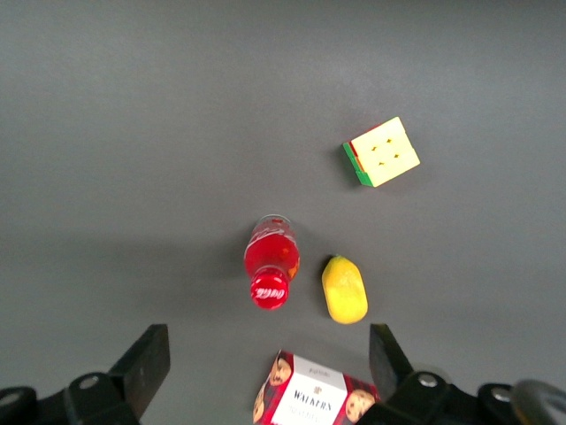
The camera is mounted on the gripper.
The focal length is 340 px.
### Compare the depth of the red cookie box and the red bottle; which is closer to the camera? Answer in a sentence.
It looks like the red bottle is nearer.

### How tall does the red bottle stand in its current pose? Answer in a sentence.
It's 18.4 cm tall.

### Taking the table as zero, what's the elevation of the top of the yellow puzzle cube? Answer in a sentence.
It reaches 5.5 cm.

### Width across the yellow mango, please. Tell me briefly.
About 4.6 cm, judging by the image.

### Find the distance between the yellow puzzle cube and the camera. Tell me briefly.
36.4 cm from the camera.

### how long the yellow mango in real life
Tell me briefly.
8.3 cm end to end.

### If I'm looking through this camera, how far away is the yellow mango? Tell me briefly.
Close to 39.5 cm.

